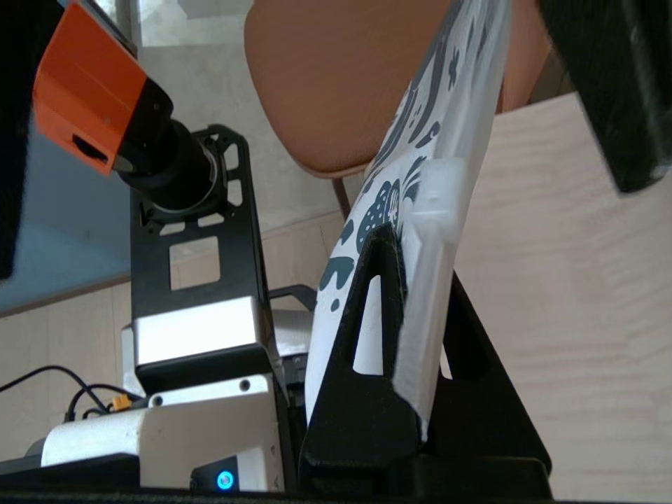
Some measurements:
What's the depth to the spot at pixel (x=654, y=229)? Approximately 27.6 centimetres
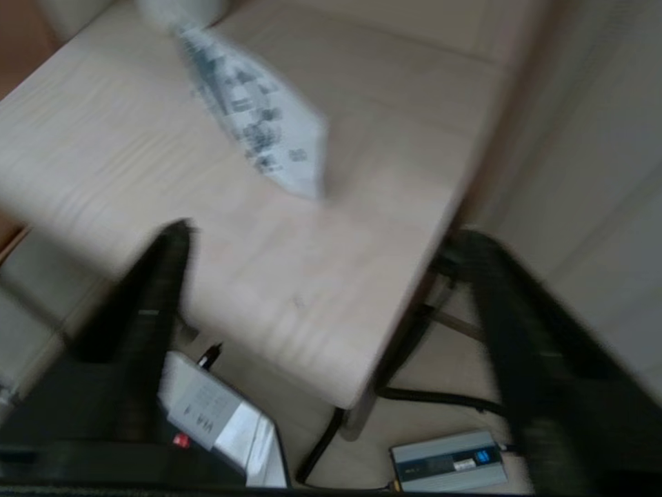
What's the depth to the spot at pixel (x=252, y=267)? Approximately 35.1 centimetres
